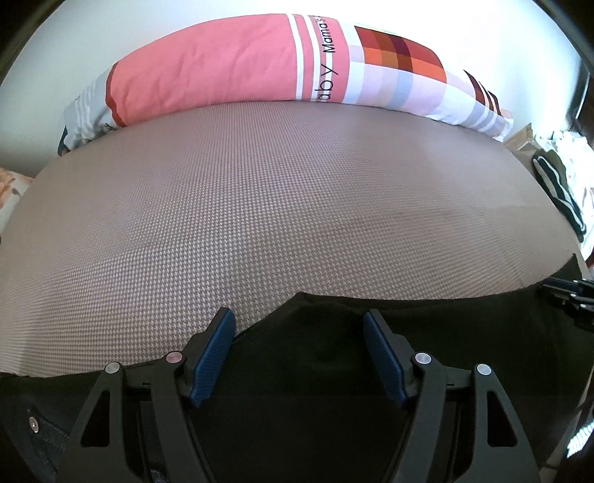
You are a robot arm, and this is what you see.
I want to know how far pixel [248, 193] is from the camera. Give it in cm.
17.6
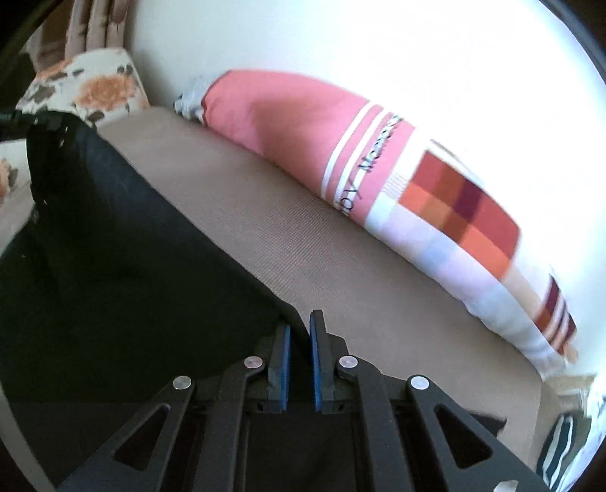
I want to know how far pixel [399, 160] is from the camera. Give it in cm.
25.2
